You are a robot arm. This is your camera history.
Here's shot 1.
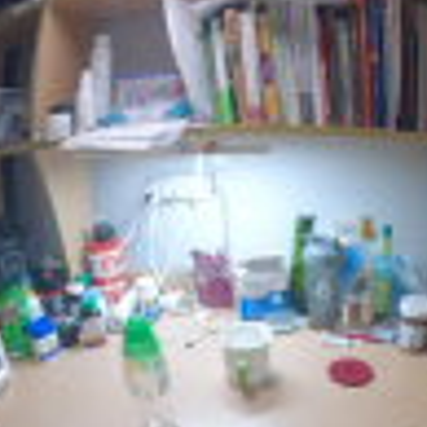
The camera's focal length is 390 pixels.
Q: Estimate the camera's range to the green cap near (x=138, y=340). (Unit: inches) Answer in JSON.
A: {"value_in": 18.6}
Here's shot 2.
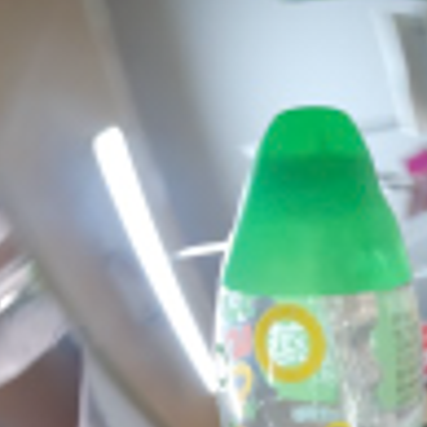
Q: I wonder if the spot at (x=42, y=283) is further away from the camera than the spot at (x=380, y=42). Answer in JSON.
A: {"value": false}
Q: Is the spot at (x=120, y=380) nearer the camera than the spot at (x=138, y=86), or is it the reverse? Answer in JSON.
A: {"value": "spot at (x=120, y=380)"}
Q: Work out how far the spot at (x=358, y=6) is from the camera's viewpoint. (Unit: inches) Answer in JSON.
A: {"value_in": 18.2}
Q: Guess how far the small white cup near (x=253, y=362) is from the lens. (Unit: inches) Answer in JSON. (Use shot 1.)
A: {"value_in": 25.7}
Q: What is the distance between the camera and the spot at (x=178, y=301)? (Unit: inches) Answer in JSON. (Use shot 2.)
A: {"value_in": 15.2}
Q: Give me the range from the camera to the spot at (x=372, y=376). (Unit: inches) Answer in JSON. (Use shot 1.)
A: {"value_in": 25.7}
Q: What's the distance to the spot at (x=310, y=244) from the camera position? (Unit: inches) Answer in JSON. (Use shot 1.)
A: {"value_in": 32.9}
